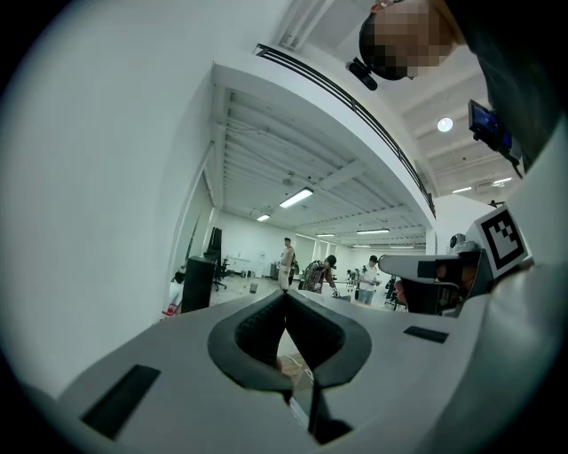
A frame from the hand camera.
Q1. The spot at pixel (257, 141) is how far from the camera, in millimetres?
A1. 1761 millimetres or so.

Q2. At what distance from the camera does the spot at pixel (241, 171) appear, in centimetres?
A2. Close to 267.8 centimetres.

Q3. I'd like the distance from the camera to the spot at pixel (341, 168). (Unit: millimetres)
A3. The camera is 1946 millimetres from the spot at pixel (341, 168).

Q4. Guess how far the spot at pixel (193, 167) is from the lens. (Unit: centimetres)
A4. 134.3 centimetres or so.

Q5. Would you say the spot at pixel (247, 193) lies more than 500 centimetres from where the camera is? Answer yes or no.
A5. no

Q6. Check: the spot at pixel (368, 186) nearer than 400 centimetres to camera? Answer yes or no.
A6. yes

